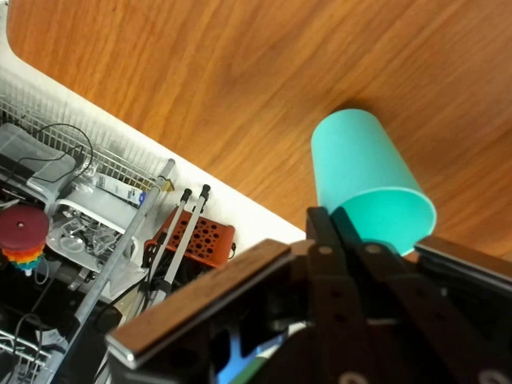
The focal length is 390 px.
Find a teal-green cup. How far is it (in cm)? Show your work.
Pixel: (364, 152)
Edge pixels: (327, 211), (404, 161)
Size in the image = sqrt((404 - 327)**2 + (211 - 161)**2) = 92 px
True size ~ 4.0 cm
Depth = focal length * true size / size in the image = 390 * 4.0 / 92 = 17.0 cm
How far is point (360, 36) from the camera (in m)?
0.185
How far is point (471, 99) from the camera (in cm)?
19.2
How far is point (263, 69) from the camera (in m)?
0.208
